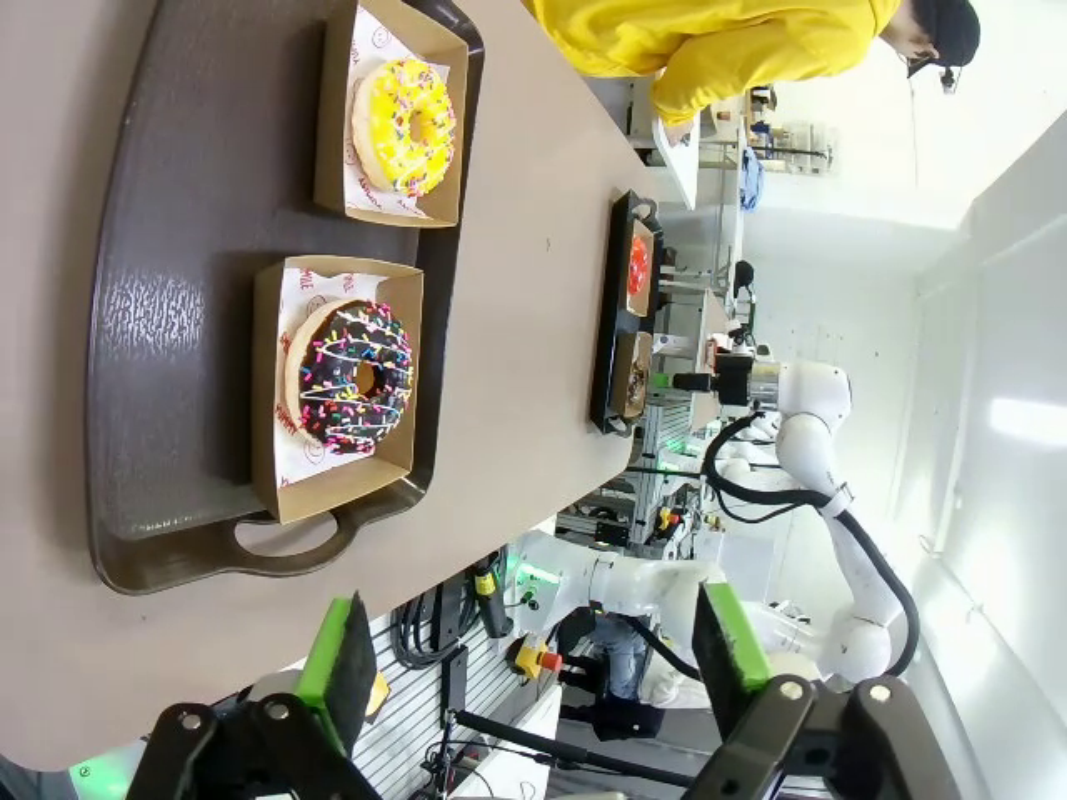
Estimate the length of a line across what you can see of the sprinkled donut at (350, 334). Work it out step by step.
Real size ≈ 9.2 cm
Edge pixels: (349, 300), (349, 452)
Size in pixels = 452 − 300 = 152 px
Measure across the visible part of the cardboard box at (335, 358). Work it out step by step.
Real size ≈ 15.1 cm
Edge pixels: (328, 509), (340, 258)
Size in pixels = √((340 − 328)² + (509 − 258)²) = 251 px
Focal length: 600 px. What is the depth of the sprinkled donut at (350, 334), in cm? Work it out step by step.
Depth = focal length × real size ÷ size in pixels = 600 × 9.2 ÷ 152 = 36.3 cm
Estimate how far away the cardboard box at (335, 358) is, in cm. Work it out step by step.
Depth = focal length × real size ÷ size in pixels = 600 × 15.1 ÷ 251 = 36.1 cm
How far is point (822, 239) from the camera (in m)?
4.272
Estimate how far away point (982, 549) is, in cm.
269.4
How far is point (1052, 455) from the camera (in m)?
2.109
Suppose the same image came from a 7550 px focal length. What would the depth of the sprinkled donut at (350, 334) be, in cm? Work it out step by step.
Depth = focal length × real size ÷ size in pixels = 7550 × 9.2 ÷ 152 = 457.0 cm
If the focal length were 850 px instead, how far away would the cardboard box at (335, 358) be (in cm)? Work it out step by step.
Depth = focal length × real size ÷ size in pixels = 850 × 15.1 ÷ 251 = 51.1 cm
